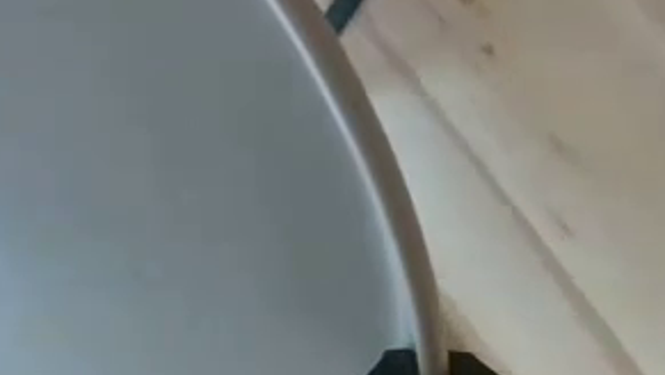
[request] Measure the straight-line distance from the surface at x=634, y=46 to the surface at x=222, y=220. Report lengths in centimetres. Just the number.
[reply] 18.2
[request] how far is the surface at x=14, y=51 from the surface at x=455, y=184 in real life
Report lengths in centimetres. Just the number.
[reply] 22.0
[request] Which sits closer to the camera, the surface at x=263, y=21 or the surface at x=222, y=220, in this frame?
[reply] surface at x=263, y=21
